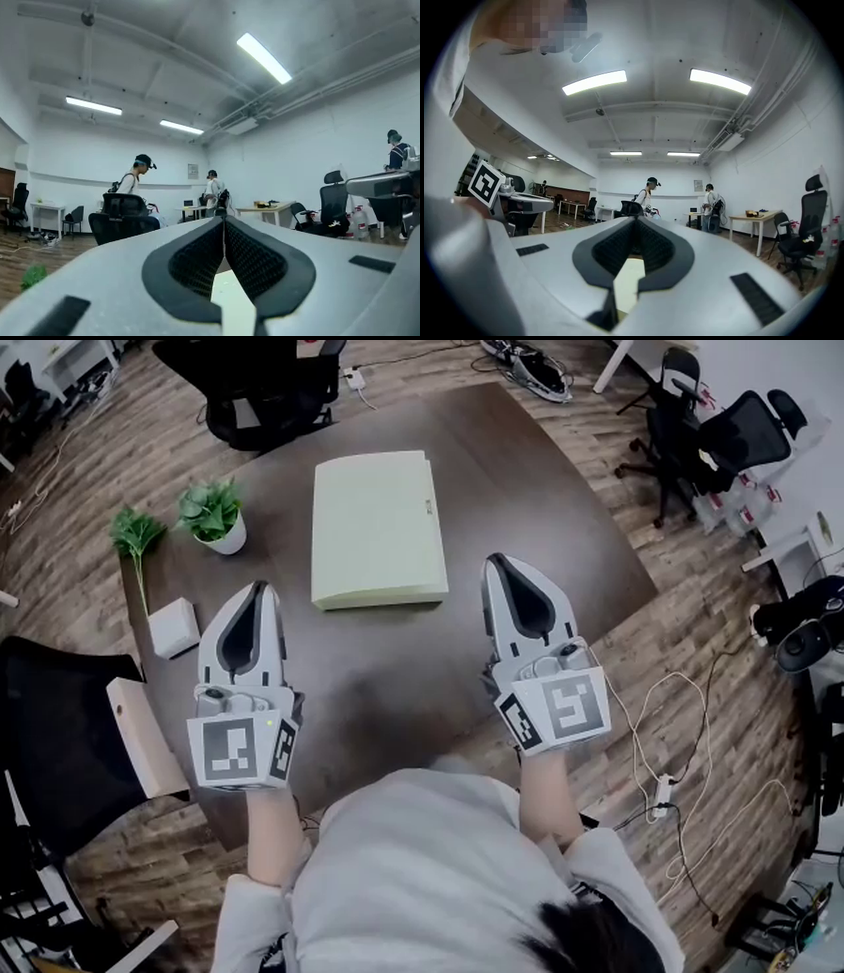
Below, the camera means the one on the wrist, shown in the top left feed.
Operator: Looking at this photo, what's the depth of the surface at [229, 97] in meters?
Robot: About 3.31 metres
Operator: What's nearer the camera in this picture, the surface at [134, 82] or the surface at [273, 103]?
Robot: The surface at [134, 82]
Operator: Kindly provide the distance between the surface at [87, 173] and the surface at [229, 97]. (in meters)
Robot: About 4.26 metres
Operator: Based on this photo, what's the distance between the surface at [134, 82] and the surface at [288, 123] in meters?
Robot: About 3.74 metres
Operator: Give me the depth of the surface at [341, 62]. (in meters)
Robot: About 1.81 metres
Operator: From this vantage point, how far off is the surface at [269, 85] in meters?
Robot: About 2.95 metres
